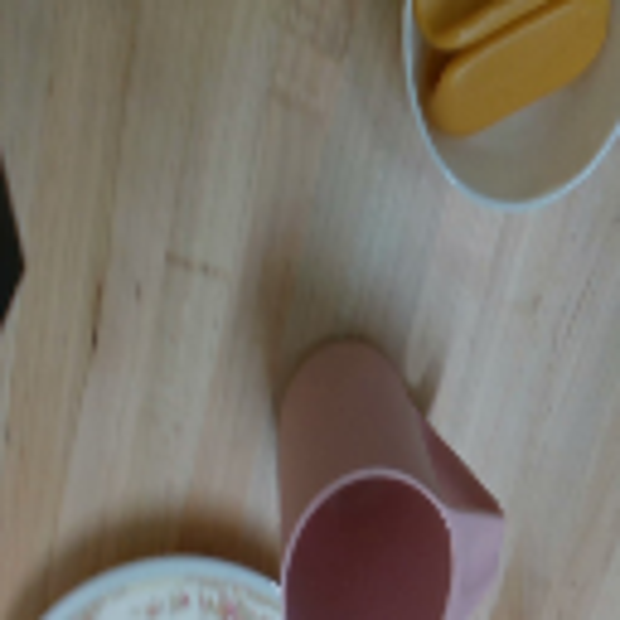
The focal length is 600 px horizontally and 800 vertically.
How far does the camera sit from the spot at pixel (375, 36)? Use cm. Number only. 29.3
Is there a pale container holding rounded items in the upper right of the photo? Yes, a pale container with rounded items sits in the upper right.
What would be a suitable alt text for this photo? A pink mug on a light wooden surface, with a patterned dish and a pale bowl of yellow-orange objects partly in view.
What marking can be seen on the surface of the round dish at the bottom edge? It has a small pinkish printed pattern on a pale background.
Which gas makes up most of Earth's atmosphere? Nitrogen
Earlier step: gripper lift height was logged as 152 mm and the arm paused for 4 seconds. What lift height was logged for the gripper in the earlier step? 152 mm
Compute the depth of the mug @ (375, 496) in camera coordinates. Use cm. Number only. 32.3
